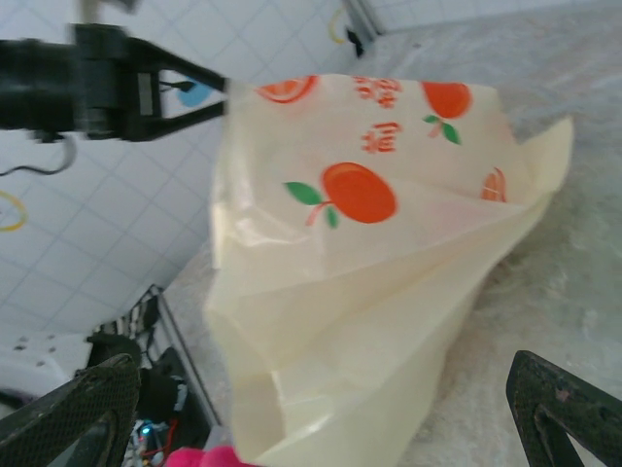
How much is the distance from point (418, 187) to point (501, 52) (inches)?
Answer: Approx. 15.6 inches
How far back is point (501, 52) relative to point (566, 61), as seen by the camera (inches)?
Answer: Approx. 3.3 inches
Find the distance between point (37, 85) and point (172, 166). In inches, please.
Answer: Approx. 20.6 inches
